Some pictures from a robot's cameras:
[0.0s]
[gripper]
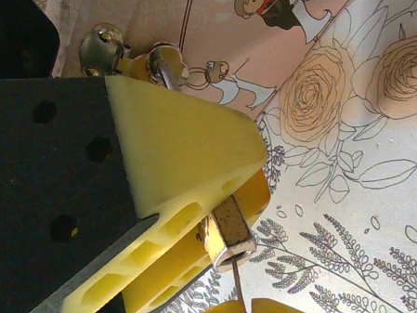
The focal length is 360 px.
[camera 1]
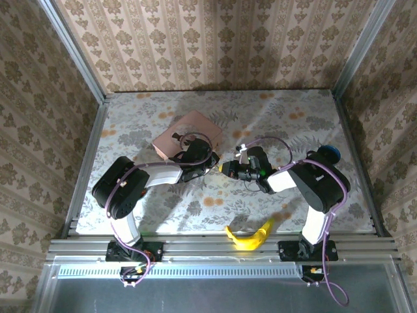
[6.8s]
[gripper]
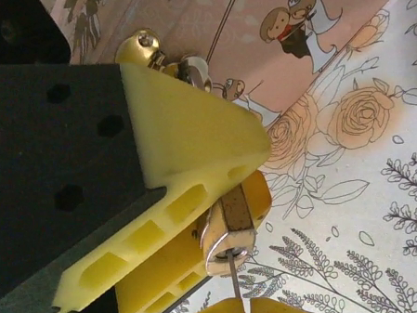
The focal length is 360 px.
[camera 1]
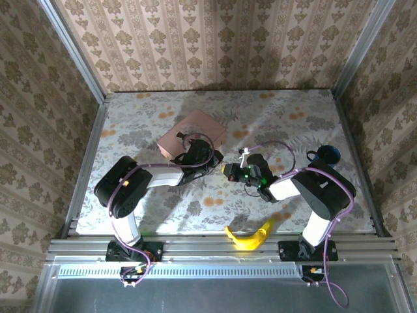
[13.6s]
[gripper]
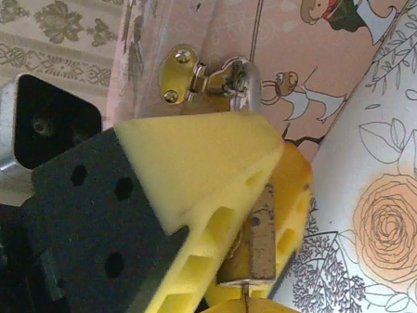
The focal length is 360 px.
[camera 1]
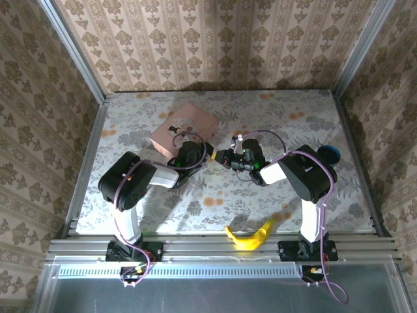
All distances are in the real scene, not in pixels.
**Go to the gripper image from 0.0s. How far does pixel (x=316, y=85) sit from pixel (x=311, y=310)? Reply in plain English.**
Around 3.3 inches, point to point.

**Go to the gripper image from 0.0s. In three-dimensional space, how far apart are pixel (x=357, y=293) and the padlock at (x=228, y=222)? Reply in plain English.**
Somewhere around 2.2 inches.

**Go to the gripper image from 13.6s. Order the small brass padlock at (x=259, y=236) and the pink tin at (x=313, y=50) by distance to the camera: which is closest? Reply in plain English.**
The small brass padlock is the nearer one.

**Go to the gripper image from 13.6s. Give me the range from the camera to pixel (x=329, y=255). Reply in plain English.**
About 5.9 inches from the camera.

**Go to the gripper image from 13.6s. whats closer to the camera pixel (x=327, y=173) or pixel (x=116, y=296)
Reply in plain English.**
Pixel (x=116, y=296) is the nearer one.

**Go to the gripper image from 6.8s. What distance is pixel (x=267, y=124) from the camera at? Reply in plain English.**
6.9 inches.

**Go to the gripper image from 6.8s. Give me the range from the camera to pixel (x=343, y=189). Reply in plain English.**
About 5.3 inches from the camera.

